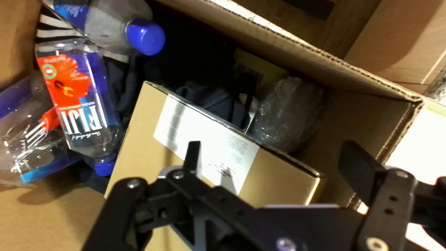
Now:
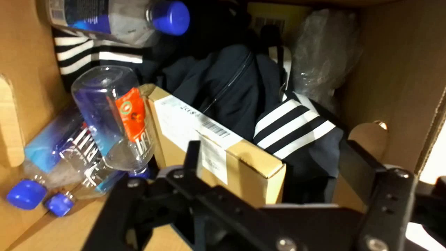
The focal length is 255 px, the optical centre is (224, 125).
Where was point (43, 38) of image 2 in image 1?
[27, 12]
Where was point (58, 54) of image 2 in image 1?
[39, 30]
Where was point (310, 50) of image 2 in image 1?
[274, 109]
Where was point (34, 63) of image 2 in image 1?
[8, 31]
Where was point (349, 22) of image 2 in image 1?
[316, 96]
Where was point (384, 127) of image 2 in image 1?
hidden
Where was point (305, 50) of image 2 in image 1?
[269, 107]
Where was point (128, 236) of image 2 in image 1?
on the gripper
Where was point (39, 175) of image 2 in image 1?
out of view
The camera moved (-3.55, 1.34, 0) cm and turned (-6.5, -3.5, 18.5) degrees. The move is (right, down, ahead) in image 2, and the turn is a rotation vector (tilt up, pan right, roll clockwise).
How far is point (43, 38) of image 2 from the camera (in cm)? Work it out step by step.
In image 1: (27, 12)
Lens distortion: small
Corrected for the turn = (27, 12) rotated by (6.5, 3.5, -18.5) degrees = (14, 50)
Parallax in x = 14 - 43 = -29 px
Pixels from centre = 14 - 224 = -210 px
Depth = (focal length * move right - pixels from centre * move ahead) / parallax = (255 * (-3.55) - (-210) * 0) / (-29) = (-905.25 - 0) / (-29) = -905.25 / (-29) = 31.2 cm
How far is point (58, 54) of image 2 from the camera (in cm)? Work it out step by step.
In image 1: (39, 30)
Lens distortion: small
Corrected for the turn = (39, 30) rotated by (6.5, 3.5, -18.5) degrees = (31, 63)
Parallax in x = 31 - 58 = -27 px
Pixels from centre = 31 - 224 = -193 px
Depth = (focal length * move right - pixels from centre * move ahead) / parallax = (255 * (-3.55) - (-193) * 0) / (-27) = (-905.25 - 0) / (-27) = -905.25 / (-27) = 33.5 cm
